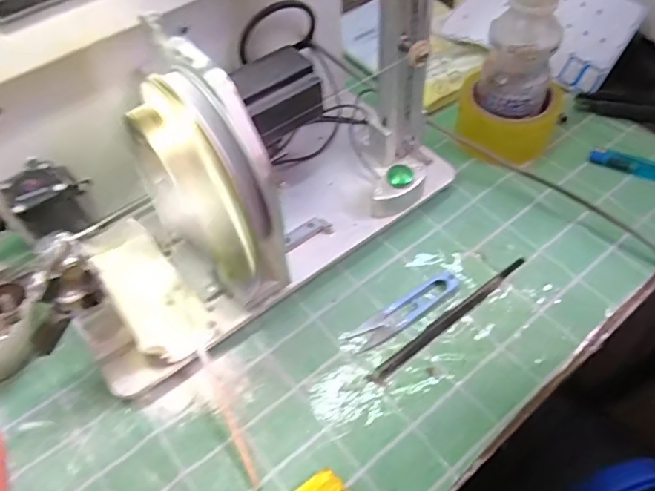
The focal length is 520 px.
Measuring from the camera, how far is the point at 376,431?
1.220ft

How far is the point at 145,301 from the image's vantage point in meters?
0.42

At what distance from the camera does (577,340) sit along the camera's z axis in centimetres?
40.6

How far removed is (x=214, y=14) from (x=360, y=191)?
8.46 inches

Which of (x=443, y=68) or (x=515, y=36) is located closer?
(x=515, y=36)

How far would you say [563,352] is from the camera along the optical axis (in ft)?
1.31

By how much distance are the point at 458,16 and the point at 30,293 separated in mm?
552

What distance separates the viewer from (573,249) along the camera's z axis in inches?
18.03

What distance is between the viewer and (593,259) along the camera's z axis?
447 millimetres

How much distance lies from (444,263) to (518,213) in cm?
9.7

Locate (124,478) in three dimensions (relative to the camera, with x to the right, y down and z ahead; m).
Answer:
(-0.141, 0.161, 0.361)

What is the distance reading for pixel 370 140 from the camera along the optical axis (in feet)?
1.64

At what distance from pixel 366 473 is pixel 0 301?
10.04 inches

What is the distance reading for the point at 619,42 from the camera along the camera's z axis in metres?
0.55

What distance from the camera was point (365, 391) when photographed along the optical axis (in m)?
0.39

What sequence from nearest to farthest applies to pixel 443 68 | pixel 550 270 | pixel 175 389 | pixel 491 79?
pixel 175 389
pixel 550 270
pixel 491 79
pixel 443 68

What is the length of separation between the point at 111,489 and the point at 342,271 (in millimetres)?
236

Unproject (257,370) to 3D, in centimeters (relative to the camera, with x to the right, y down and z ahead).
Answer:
(-5.5, 9.8, 40.8)

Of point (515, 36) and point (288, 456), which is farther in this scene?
point (515, 36)

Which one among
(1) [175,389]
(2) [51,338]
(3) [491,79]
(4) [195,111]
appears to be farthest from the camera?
(3) [491,79]

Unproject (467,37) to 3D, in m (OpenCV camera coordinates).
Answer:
(0.163, -0.242, 0.604)

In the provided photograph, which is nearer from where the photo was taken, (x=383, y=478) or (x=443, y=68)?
(x=383, y=478)

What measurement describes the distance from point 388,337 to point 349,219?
0.11 metres
